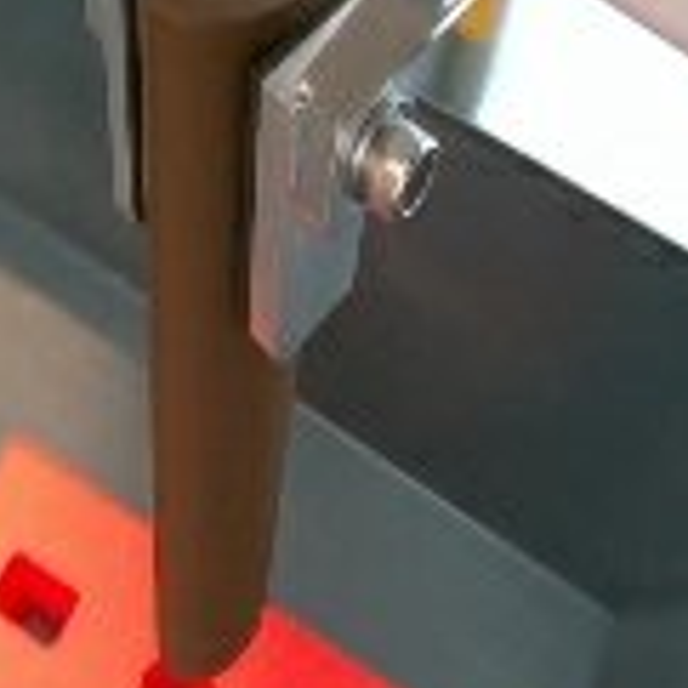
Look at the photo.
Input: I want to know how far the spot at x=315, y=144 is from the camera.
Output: 12 cm
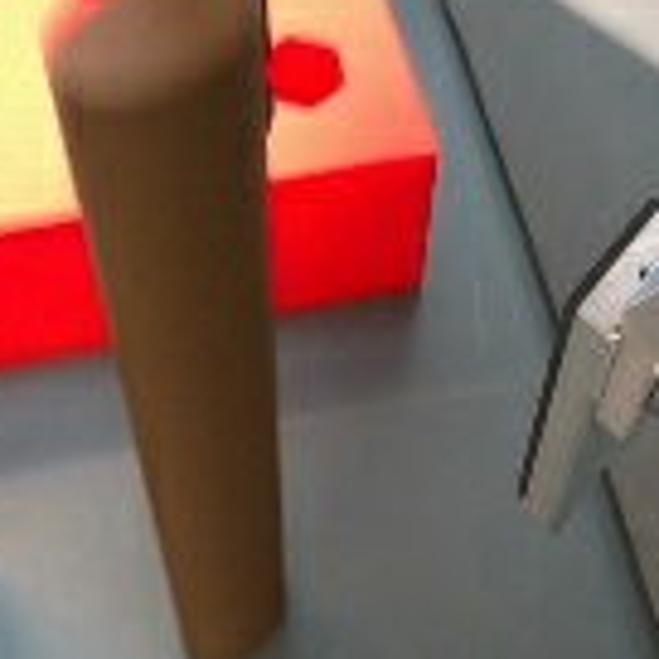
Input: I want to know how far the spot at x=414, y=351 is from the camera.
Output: 29 cm
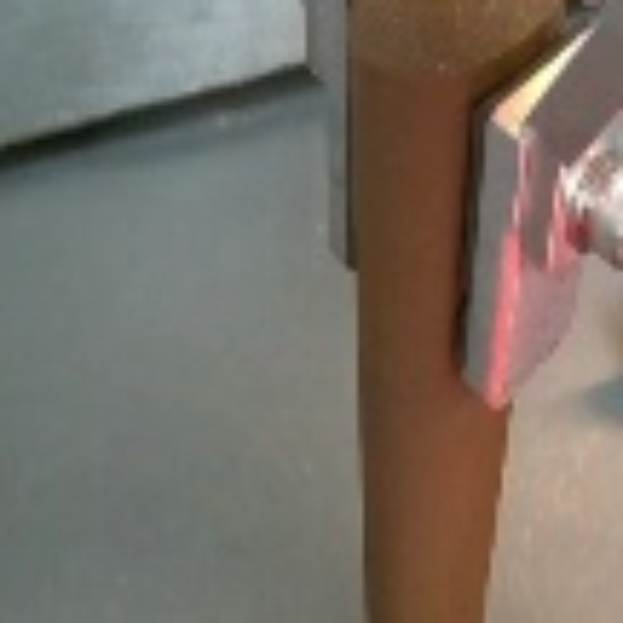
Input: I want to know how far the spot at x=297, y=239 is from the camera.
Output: 32 cm
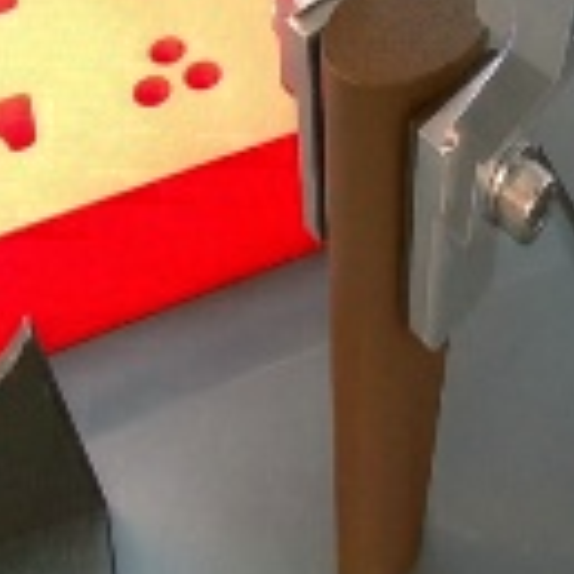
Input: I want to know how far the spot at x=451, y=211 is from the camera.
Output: 12 cm
